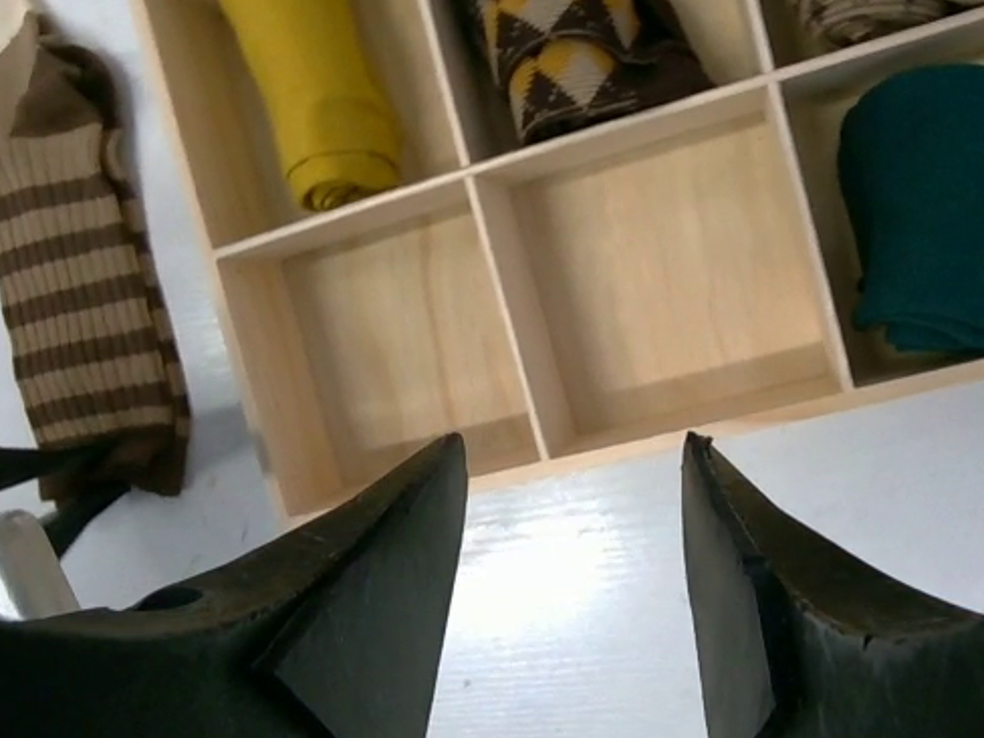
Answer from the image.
For it to be horizontally centred in the picture, the half-rolled brown-and-cream striped cloth sock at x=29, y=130 would have to travel to the right.
To line the teal fabric at x=930, y=140 up with the gripper, the robot's other arm would have to move it in this image to the left.
